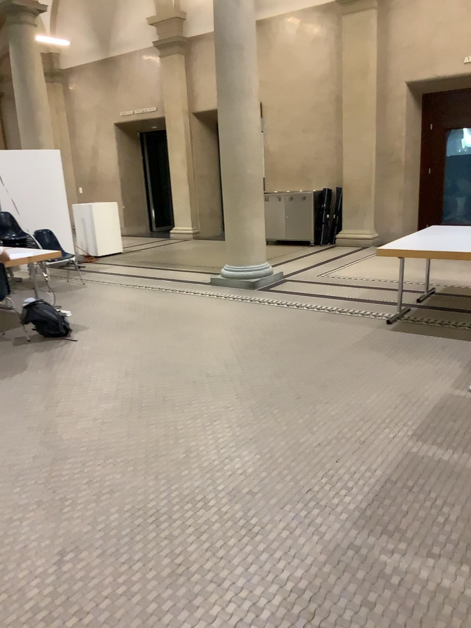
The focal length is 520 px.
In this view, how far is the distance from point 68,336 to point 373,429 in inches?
123

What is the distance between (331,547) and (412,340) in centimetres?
264

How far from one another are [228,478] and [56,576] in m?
0.90

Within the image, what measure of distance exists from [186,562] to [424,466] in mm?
1277

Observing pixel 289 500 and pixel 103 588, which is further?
pixel 289 500

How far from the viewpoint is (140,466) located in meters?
2.75

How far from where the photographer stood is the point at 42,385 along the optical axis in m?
3.91

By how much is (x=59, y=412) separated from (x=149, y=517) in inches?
54.4

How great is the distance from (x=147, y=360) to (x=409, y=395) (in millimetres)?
2059

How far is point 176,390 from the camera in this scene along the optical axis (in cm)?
369

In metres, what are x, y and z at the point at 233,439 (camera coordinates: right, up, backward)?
(-0.01, -0.76, -2.98)

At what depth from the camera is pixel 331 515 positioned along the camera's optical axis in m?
2.28

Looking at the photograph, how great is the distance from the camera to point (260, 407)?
336 centimetres

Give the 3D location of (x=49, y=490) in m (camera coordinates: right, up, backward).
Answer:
(-0.92, -0.91, -2.59)

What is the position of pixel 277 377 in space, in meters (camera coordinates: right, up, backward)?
(0.31, -0.52, -3.81)

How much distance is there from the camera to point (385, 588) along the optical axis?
1.88 meters

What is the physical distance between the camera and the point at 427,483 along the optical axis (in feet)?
8.07

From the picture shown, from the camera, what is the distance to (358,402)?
335 centimetres

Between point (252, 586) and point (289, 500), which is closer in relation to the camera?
point (252, 586)

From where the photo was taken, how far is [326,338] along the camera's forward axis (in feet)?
15.0
